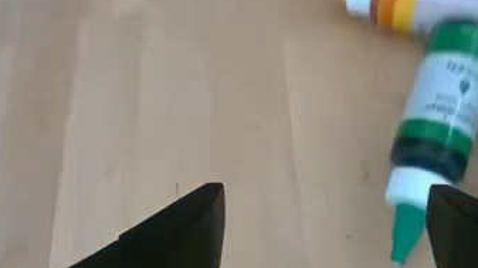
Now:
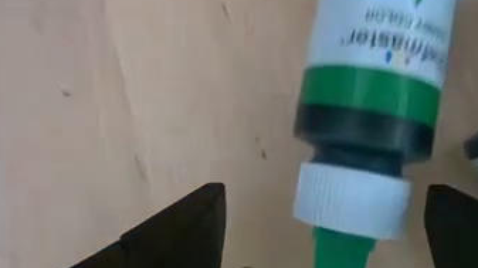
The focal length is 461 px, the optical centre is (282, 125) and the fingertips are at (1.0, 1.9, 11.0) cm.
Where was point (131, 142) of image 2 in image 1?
[290, 159]
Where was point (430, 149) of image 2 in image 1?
[464, 172]
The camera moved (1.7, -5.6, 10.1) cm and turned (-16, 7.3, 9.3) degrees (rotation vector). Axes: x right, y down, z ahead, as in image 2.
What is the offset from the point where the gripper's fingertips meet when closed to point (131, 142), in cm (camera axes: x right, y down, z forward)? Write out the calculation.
Match in image 1: (290, 159)
Lens distortion: small
With the camera's turn undone = (290, 159) rotated by (16, -7.3, -9.3) degrees = (225, 32)
Disparity in y = 32 - 142 = -110 px
Pixels from centre = 32 - 125 = -93 px
Depth = (focal length * move down - pixels from centre * move ahead) / disparity = (461 * (-5.6) - (-93) * 10.1) / (-110) = (-2581.6 - (-939.3)) / (-110) = -1642.3 / (-110) = 14.9 cm
Right of the camera = (x - centre x) * depth / focal length = (131 - 282) * 14.9 / 461 = -4.9 cm
Down from the camera = (y - centre y) * depth / focal length = (142 - 125) * 14.9 / 461 = 0.5 cm
Offset = (right, down, depth) - fingertips = (-4.9, 0.5, 14.9) - (1.0, 1.9, 11.0) = (-5.9, -1.4, 3.9) cm
Would the fingertips close on that exact spot? no
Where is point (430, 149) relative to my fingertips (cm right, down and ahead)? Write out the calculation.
Match in image 1: (464, 172)
Lens distortion: small
With the camera's turn undone = (464, 172) rotated by (16, -7.3, -9.3) degrees = (396, 18)
Disparity in y = 18 - 149 = -131 px
Pixels from centre = 18 - 125 = -107 px
Depth = (focal length * move down - pixels from centre * move ahead) / disparity = (461 * (-5.6) - (-107) * 10.1) / (-131) = (-2581.6 - (-1080.7)) / (-131) = -1500.9 / (-131) = 11.5 cm
Right of the camera = (x - centre x) * depth / focal length = (430 - 282) * 11.5 / 461 = 3.7 cm
Down from the camera = (y - centre y) * depth / focal length = (149 - 125) * 11.5 / 461 = 0.6 cm
Offset = (right, down, depth) - fingertips = (3.7, 0.6, 11.5) - (1.0, 1.9, 11.0) = (2.7, -1.3, 0.5) cm
Would the fingertips close on that exact spot? maybe
